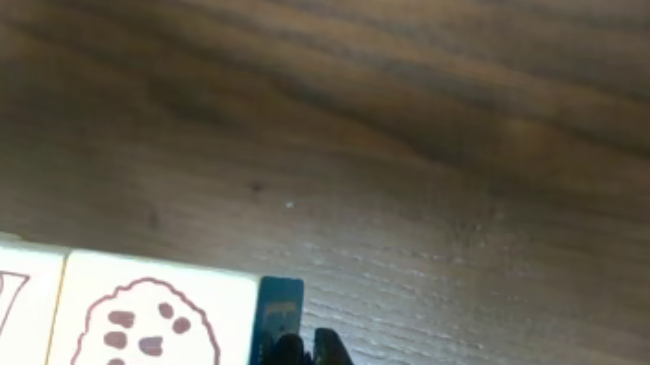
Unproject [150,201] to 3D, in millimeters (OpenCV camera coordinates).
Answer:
(-59, 6, 201)

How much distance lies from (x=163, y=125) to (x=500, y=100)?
110 mm

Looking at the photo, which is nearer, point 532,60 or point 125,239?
point 532,60

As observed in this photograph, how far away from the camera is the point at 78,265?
0.088m

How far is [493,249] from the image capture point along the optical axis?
177 mm

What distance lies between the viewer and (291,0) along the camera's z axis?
19.9cm

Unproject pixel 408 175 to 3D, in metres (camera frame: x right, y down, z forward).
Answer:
(0.025, -0.002, 0.185)

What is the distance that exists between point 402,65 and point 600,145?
0.061 metres

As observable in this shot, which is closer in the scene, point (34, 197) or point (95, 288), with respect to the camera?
point (95, 288)

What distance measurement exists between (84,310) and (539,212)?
13.2 cm

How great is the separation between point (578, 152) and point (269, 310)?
0.122 metres

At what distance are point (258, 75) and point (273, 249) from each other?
58 millimetres

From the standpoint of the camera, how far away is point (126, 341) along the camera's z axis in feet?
0.278

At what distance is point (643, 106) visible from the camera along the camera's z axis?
0.568 ft

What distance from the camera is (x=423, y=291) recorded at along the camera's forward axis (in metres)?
0.180

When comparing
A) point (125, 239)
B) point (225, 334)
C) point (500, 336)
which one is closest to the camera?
point (225, 334)

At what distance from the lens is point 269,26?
199 millimetres

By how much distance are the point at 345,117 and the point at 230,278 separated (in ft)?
0.371

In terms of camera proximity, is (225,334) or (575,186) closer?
(225,334)

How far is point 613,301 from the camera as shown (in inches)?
6.66

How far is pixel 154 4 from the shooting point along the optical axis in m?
0.210

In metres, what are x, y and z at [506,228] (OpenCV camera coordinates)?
(0.052, 0.013, 0.177)

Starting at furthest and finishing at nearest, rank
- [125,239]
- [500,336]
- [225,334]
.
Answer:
[125,239] > [500,336] > [225,334]
